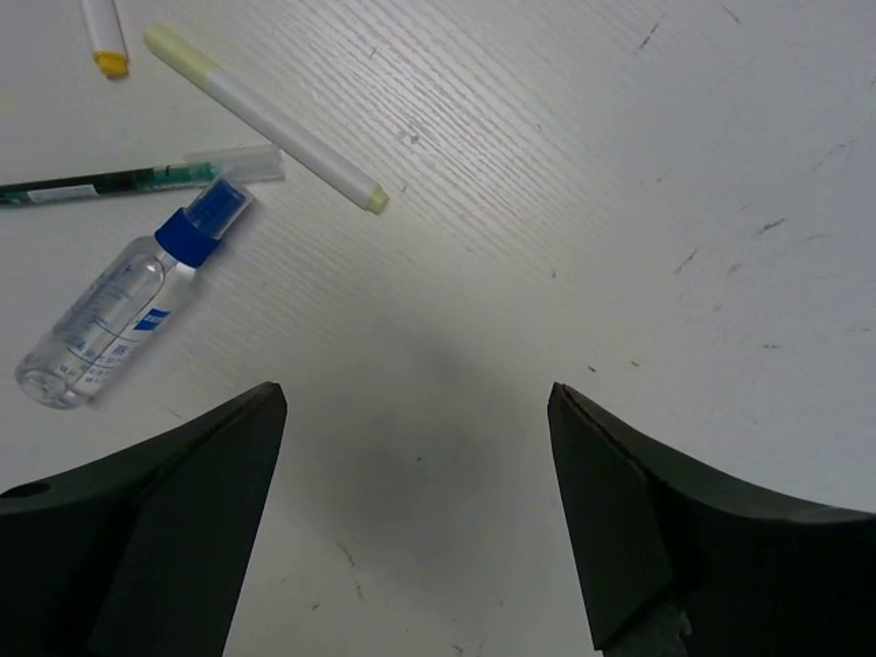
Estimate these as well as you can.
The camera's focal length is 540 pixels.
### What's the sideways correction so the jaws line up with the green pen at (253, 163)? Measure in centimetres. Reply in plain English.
The sideways correction needed to align the end effector with the green pen at (253, 163) is 7.9 cm to the left.

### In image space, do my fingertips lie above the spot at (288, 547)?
Yes.

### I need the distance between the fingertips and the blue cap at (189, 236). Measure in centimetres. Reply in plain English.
The straight-line distance between the gripper tips and the blue cap at (189, 236) is 13.9 cm.

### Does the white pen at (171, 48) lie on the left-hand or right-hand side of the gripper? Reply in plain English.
In the photo, the white pen at (171, 48) is found to the left of the gripper.

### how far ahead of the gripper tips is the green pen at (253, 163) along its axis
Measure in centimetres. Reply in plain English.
The forward offset of the green pen at (253, 163) from the gripper's fingertips along the gripper's pointing direction is 13.3 cm.

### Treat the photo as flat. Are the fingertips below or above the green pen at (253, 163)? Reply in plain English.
The fingertips appear below the green pen at (253, 163) in the photo.

